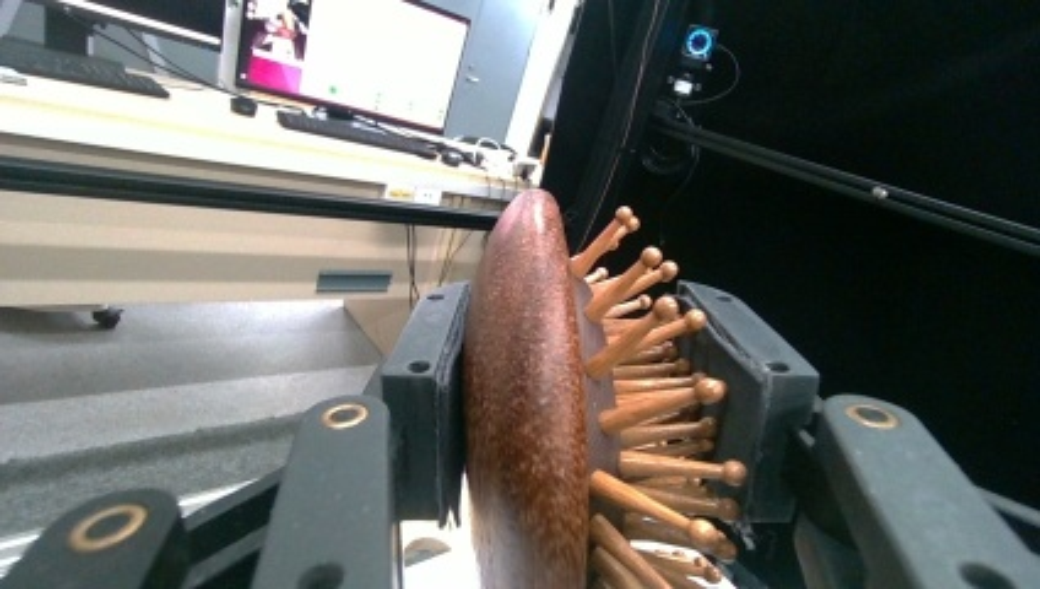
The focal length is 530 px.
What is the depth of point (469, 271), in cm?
170.3
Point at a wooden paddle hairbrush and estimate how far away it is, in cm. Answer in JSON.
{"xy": [580, 462], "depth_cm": 6.9}
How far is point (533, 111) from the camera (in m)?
4.69
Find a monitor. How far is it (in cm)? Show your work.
Position in the image: (351, 55)
Edge pixels: (241, 29), (457, 73)
Size in the image = √((457 − 241)² + (73 − 29)²) = 220 px
Actual size ≈ 60.5 cm
Depth = focal length × actual size ÷ size in the image = 530 × 60.5 ÷ 220 = 145.8 cm
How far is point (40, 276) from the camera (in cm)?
106.1
